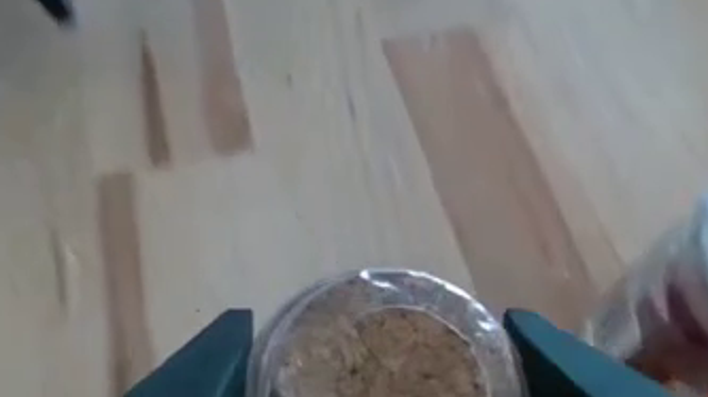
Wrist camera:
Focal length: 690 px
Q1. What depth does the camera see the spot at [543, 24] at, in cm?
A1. about 22.3 centimetres

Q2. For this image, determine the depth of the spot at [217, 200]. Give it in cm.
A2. about 17.6 centimetres

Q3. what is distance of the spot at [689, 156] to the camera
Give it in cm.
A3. about 19.8 centimetres

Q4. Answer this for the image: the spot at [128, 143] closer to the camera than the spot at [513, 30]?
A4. yes

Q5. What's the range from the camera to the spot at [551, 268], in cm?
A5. about 17.4 centimetres

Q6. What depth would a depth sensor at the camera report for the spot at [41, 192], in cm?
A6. about 17.2 centimetres

